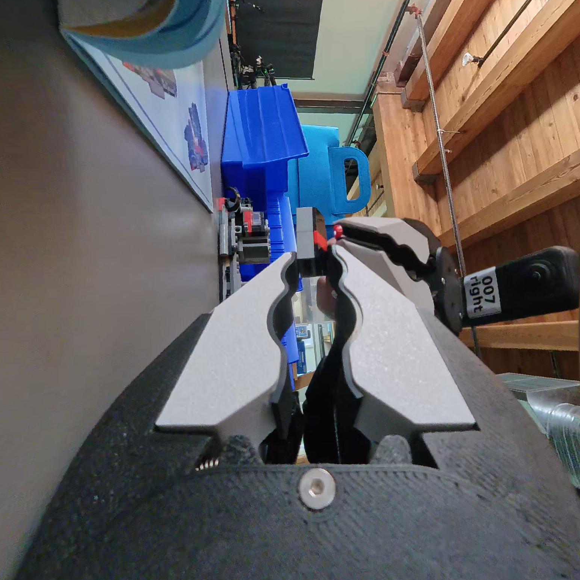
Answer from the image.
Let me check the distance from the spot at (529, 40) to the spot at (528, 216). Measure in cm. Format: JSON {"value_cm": 144.5}
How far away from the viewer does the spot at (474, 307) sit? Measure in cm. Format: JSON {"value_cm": 24.3}
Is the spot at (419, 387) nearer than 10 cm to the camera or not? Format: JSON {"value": true}
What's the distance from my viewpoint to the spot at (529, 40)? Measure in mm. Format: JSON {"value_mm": 2288}
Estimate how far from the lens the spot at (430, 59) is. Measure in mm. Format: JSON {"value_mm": 3672}
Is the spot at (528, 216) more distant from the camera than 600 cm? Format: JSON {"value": false}
